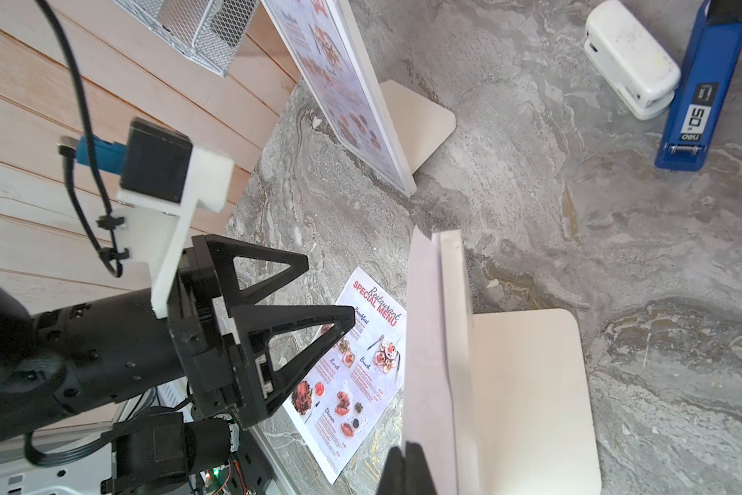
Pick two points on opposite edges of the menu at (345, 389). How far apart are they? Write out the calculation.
Physical size ~ 20.9 cm
Opposite edges: (313, 453), (392, 297)
Apparent size = sqrt((392 - 313)**2 + (453 - 297)**2) = 175 px
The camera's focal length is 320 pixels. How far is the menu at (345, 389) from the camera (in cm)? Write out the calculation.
Distance from the camera = focal length * physical size / apparent size = 320 * 20.9 / 175 = 38.2 cm
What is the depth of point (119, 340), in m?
0.168
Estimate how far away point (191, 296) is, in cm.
18.3
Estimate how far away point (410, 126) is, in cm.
42.3
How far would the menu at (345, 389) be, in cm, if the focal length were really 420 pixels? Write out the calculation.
Distance from the camera = focal length * physical size / apparent size = 420 * 20.9 / 175 = 50.2 cm
